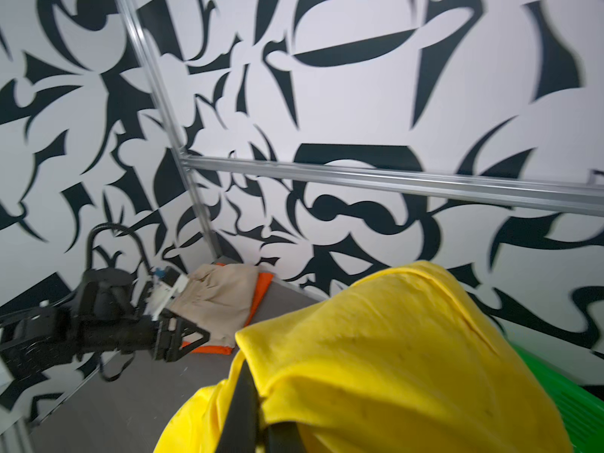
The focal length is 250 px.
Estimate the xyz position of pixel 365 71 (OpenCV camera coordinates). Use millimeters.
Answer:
(107, -254, 466)

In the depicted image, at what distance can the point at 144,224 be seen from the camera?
79.5 cm

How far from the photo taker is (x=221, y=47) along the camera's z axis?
1.888 feet

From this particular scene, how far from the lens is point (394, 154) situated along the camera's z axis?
0.52m

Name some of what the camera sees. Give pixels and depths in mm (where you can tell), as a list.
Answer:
- yellow cloth (391, 353)
- beige shorts (219, 298): 784 mm

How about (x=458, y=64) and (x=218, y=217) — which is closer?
(x=458, y=64)

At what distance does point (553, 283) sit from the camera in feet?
1.66

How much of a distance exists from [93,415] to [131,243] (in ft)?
1.47

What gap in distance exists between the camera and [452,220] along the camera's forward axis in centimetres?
53.4

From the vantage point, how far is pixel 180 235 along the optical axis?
92.5cm

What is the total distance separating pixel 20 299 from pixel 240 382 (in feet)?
2.79

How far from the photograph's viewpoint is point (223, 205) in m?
0.90

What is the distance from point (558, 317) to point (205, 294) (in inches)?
32.50

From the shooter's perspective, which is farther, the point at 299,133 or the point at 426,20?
the point at 299,133

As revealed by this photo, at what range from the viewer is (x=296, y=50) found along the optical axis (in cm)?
50.2

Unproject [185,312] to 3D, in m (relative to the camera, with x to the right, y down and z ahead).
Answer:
(-0.359, 0.245, 0.734)

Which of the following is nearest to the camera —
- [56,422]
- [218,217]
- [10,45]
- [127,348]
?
[127,348]

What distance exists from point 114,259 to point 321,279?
2.174ft
